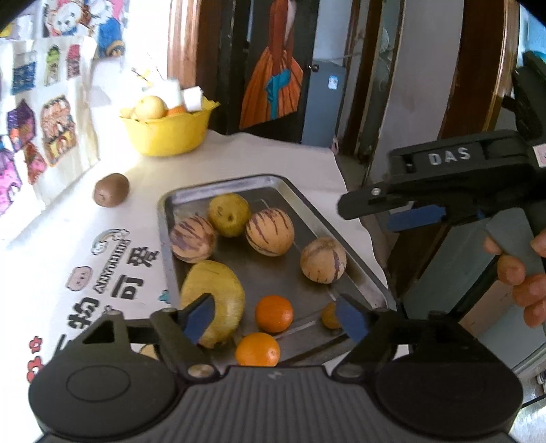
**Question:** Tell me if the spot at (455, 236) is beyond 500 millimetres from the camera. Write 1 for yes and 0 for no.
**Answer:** 1

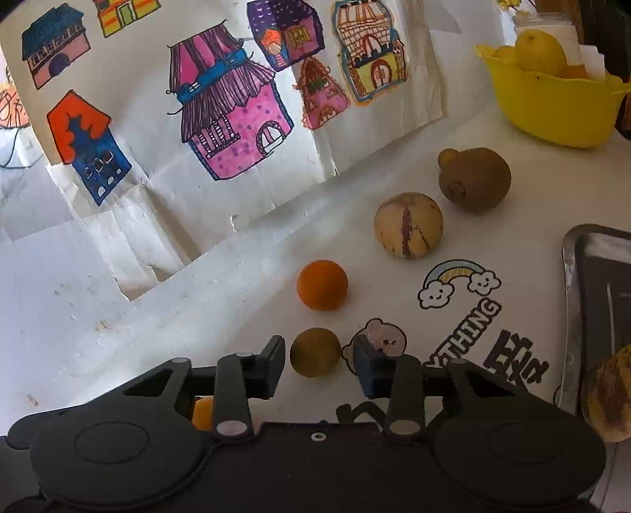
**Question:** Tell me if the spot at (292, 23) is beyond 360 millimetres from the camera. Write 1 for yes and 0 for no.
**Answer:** 0

